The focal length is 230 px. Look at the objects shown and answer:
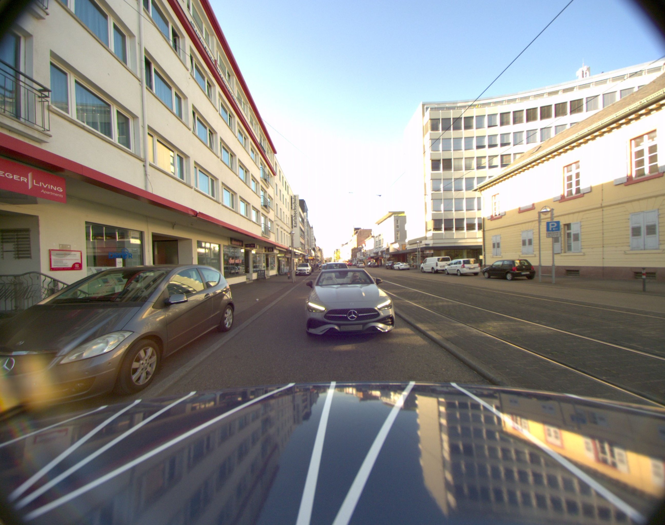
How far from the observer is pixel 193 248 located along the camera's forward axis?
11.4 m

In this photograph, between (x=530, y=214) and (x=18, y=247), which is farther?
(x=530, y=214)

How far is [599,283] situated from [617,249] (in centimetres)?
251

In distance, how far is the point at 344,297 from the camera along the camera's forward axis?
500cm

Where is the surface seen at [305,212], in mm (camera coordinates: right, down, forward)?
(-8477, -15473, 69082)

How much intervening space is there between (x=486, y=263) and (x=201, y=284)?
27.1m

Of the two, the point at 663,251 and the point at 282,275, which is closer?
the point at 663,251

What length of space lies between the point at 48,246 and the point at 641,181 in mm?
24029

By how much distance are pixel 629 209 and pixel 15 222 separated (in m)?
24.4

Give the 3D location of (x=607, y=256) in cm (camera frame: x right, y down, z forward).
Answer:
(1623, -52, 1385)

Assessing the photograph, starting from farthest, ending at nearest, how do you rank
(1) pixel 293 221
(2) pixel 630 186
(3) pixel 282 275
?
(1) pixel 293 221 > (3) pixel 282 275 > (2) pixel 630 186

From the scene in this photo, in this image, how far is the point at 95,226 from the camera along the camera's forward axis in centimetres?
654

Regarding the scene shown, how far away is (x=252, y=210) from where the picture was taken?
21299mm

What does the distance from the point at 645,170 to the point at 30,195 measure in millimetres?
26815

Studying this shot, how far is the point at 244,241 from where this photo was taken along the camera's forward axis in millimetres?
17223

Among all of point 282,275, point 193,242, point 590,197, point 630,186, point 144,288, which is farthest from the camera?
point 282,275

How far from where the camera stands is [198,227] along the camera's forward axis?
33.8 feet

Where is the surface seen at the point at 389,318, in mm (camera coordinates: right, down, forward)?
(1069, 1033, 4509)

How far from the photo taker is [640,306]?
7.49 metres

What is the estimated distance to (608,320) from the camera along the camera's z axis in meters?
5.74

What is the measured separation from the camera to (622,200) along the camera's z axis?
1304 cm

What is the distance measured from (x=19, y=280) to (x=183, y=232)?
573 centimetres

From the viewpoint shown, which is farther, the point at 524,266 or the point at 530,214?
the point at 530,214
